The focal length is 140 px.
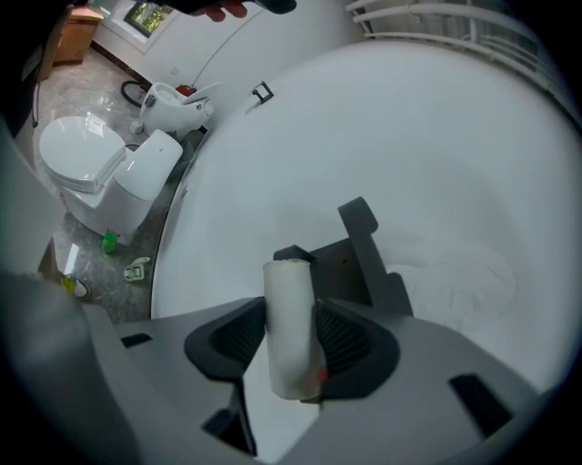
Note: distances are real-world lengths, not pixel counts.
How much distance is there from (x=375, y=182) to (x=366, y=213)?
0.403 ft

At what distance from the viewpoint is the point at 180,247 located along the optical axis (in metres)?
0.45

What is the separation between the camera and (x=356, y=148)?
20.2 cm

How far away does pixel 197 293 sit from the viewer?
29.0 cm

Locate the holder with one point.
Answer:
(356, 259)

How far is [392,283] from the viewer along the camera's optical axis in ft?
0.20

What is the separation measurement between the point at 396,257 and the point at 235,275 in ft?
0.84

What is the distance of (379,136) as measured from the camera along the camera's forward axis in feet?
0.61

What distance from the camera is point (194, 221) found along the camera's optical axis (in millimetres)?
451

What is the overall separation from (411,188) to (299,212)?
163 millimetres

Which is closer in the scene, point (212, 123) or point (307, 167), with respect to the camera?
point (307, 167)

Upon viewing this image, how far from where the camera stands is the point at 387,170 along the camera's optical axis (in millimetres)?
162

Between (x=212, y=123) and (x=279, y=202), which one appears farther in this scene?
(x=212, y=123)

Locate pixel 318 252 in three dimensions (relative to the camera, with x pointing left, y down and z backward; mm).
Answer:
(-36, 31, -176)

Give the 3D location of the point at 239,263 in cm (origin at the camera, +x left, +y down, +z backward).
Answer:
(9.9, 6.5, -24.8)

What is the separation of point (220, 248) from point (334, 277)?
0.26 metres

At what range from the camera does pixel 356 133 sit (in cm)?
21.3

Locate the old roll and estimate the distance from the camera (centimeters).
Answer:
(288, 292), 8.9 centimeters
